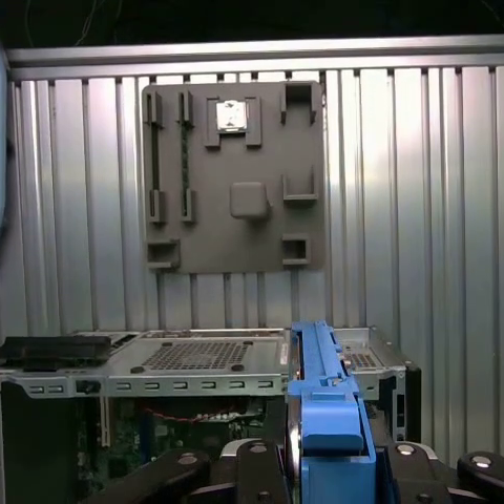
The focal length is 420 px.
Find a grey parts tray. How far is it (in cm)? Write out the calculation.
Pixel: (234, 151)
Edge pixels: (232, 84), (236, 272)
Span in the image = sqrt((236 - 232)**2 + (272 - 84)**2) = 188 px
Real span ~ 21.6 cm
Distance from the camera = focal length * real span / span in the image = 420 * 21.6 / 188 = 48.3 cm
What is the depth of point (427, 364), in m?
0.494
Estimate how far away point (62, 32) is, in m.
1.308
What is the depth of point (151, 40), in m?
1.295
